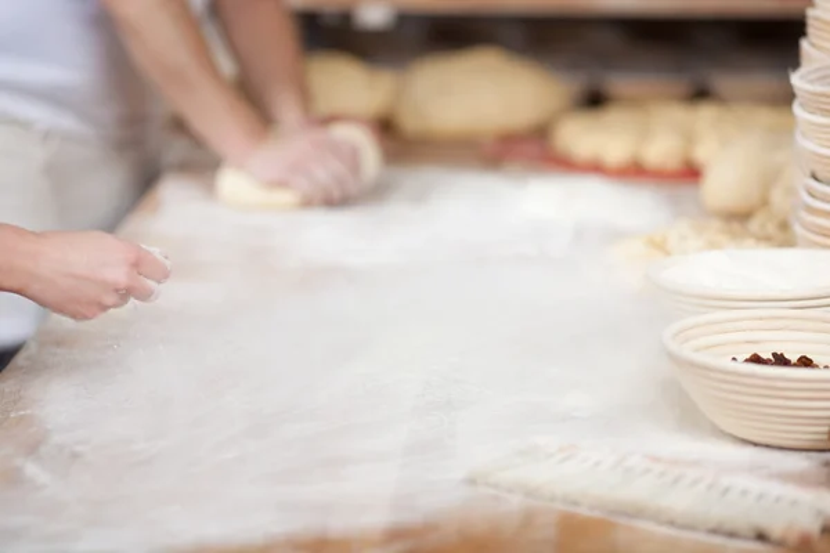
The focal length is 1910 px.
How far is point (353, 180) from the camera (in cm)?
290.6
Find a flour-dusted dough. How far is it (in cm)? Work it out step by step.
Pixel: (476, 96)
Edge pixels: (397, 101), (569, 90)
Size in pixels = √((569 − 397)² + (101 − 90)²) = 172 px
Real size ≈ 31.0 cm
Depth = focal length × real size / size in pixels = 1910 × 31.0 / 172 = 344.2 cm
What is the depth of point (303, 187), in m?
2.88
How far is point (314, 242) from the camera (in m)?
2.72
